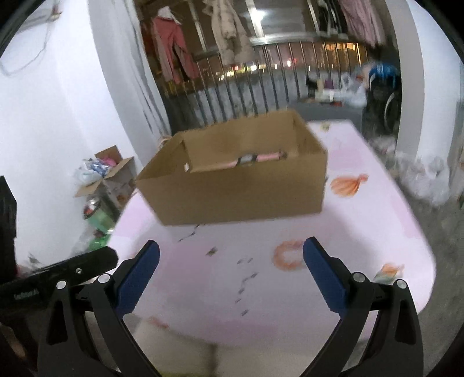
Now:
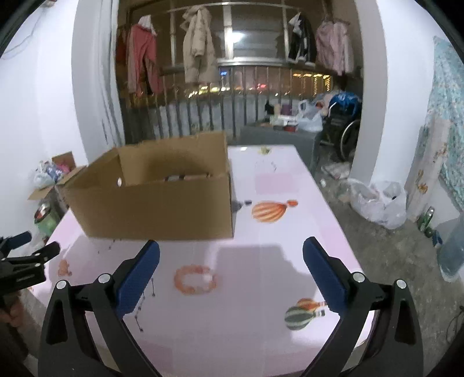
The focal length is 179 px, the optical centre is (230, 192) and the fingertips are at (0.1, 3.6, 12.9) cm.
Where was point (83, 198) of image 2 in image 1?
[155, 187]
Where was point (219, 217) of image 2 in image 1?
[309, 194]
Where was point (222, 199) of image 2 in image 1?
[315, 176]
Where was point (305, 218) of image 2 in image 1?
[379, 191]
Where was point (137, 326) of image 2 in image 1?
[242, 308]
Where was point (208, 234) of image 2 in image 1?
[296, 211]
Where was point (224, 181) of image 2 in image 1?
[320, 159]
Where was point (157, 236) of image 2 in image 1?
[241, 218]
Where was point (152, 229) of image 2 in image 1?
[236, 211]
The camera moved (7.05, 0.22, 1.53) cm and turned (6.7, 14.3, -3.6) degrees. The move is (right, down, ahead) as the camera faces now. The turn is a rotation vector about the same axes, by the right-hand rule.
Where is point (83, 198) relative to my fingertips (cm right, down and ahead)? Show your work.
Same point in image 1: (155, 187)
Lens distortion: too large to triangulate
Depth ≈ 20.8 cm
Right of the camera ≈ -22.8 cm
Down from the camera ≈ 0.9 cm
Offset = (right, down, depth) - fingertips = (-22.8, 0.9, 20.8) - (0.1, 3.6, 12.9) = (-22.9, -2.7, 7.9) cm
If I closed now, would that point be between the fingertips? no
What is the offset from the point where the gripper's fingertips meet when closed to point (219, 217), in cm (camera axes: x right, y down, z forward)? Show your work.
Same point in image 1: (309, 194)
Lens distortion: too large to triangulate
Depth ≈ 23.6 cm
Right of the camera = (x - centre x) * depth / focal length = (219 - 230) * 23.6 / 179 = -1.5 cm
Down from the camera = (y - centre y) * depth / focal length = (217 - 192) * 23.6 / 179 = 3.3 cm
Offset = (right, down, depth) - fingertips = (-1.5, 3.3, 23.6) - (0.1, 3.6, 12.9) = (-1.6, -0.3, 10.7) cm
If I closed now, would that point be between the fingertips? no
